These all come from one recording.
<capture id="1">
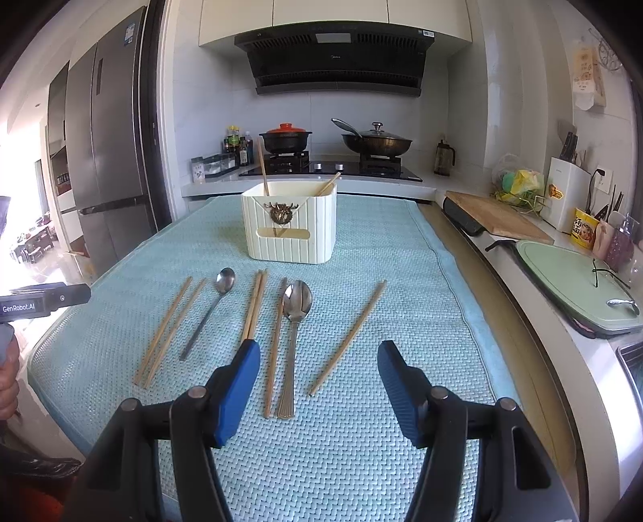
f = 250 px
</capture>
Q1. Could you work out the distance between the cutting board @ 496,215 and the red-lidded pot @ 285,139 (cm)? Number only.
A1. 88.9

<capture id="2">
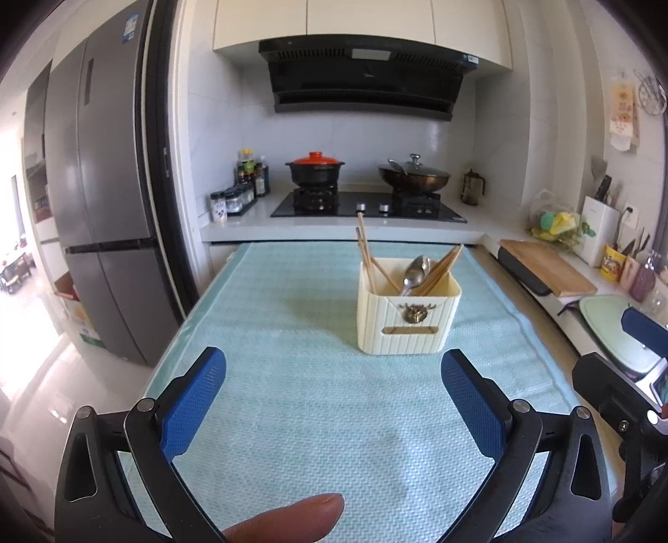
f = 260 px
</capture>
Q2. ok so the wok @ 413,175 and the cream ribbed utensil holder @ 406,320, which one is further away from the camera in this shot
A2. wok

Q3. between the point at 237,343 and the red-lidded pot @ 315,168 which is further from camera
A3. red-lidded pot @ 315,168

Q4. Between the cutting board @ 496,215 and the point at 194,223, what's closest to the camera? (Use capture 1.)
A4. cutting board @ 496,215

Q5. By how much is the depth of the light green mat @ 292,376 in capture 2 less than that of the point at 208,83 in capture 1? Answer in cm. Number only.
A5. 48.1

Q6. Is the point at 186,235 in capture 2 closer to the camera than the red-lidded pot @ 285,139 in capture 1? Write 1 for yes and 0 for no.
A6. 1

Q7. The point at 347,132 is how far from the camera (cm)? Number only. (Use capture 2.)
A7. 116.2

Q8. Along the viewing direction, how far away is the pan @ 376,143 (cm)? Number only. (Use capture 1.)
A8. 87.5

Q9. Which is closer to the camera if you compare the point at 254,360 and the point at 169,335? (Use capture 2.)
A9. point at 254,360

